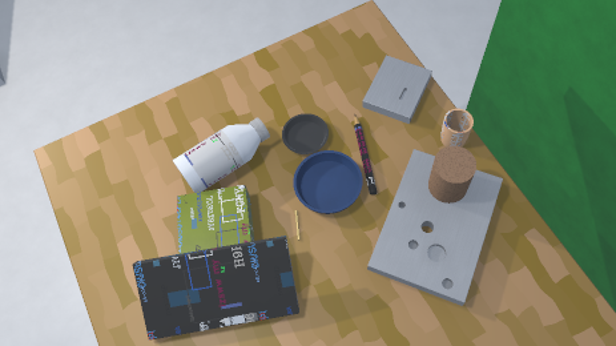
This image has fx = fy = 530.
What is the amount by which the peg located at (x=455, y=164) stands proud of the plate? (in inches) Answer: about 2.3 inches
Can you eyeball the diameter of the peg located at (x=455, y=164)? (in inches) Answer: about 1.9 inches
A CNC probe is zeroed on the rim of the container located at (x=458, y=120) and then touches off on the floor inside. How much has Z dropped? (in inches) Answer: about 1.6 inches
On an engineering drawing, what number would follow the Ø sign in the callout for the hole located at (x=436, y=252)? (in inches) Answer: about 0.9 inches
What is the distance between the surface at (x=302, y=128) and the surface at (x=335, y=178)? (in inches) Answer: about 3.5 inches
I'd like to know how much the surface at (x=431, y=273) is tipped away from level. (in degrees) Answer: about 0 degrees
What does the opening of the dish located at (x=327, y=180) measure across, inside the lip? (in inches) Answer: about 3.2 inches
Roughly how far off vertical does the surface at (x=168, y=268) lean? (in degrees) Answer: about 57 degrees
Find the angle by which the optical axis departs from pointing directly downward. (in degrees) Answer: about 27 degrees
